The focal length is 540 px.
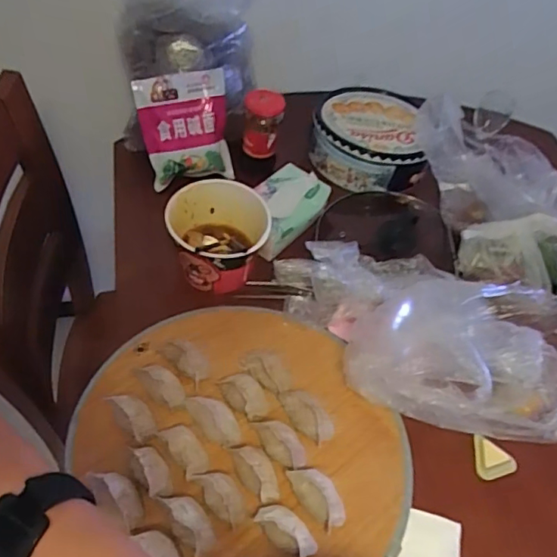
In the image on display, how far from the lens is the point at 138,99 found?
2.601 ft

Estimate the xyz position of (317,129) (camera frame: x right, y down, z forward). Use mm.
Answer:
(62, -243, 895)

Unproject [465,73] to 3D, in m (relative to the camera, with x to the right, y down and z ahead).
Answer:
(0.398, -0.437, 1.197)

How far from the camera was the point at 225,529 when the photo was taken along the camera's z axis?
58.3cm

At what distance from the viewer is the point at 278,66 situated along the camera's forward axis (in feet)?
3.529

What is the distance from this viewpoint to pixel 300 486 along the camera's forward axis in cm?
59.9

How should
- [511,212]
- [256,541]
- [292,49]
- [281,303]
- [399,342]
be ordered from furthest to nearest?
[292,49], [511,212], [281,303], [399,342], [256,541]

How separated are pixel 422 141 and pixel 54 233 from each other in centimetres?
62.6

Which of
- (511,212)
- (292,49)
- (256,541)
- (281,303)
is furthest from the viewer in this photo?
(292,49)

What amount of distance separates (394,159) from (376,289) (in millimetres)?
267

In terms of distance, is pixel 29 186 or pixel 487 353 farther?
pixel 29 186

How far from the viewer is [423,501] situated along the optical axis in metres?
0.636

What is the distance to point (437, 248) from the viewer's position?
90.4 cm

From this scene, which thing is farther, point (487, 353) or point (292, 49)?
point (292, 49)

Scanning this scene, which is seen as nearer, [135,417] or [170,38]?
[135,417]

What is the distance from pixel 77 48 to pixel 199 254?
39.0 cm

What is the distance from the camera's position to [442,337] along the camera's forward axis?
61.9 centimetres

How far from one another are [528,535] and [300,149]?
0.808 meters

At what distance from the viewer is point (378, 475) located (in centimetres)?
64.4

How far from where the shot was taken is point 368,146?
2.987ft

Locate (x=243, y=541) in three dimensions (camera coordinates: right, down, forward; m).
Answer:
(-0.039, 0.289, 0.579)

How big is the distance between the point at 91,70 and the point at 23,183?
207 millimetres

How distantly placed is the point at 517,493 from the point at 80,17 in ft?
2.742
